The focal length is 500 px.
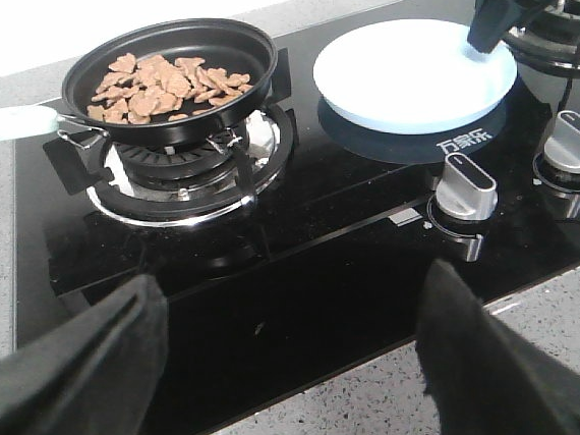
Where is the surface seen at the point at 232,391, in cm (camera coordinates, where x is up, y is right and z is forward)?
(-9.9, -3.3, 28.9)

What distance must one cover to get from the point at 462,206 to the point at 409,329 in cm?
9.6

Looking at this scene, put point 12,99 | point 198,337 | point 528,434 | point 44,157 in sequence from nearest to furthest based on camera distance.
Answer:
point 528,434
point 198,337
point 44,157
point 12,99

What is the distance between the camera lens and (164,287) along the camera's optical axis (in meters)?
0.346

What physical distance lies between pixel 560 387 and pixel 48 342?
0.075 meters

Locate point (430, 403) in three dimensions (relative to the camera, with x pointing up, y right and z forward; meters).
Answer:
(-0.101, 0.076, 0.274)

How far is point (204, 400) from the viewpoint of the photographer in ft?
0.942

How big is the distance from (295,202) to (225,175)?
61 mm

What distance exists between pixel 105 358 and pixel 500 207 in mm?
331

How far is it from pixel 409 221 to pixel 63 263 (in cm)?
25.4

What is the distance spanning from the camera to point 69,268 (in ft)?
1.210

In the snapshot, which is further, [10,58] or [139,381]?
[10,58]

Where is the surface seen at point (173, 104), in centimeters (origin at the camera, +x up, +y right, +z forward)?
(8.5, -8.8, 37.7)

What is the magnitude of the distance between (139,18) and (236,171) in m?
0.331

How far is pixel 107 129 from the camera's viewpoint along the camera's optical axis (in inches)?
13.63

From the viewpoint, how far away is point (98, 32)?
23.98 inches

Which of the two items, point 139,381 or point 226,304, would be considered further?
point 226,304

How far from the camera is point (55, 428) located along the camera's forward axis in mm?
70

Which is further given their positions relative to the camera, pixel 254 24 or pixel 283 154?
pixel 254 24

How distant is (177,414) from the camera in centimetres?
28.4

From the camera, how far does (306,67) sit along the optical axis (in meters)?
0.529

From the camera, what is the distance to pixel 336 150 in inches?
16.78

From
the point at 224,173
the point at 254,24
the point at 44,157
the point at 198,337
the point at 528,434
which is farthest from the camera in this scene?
the point at 254,24
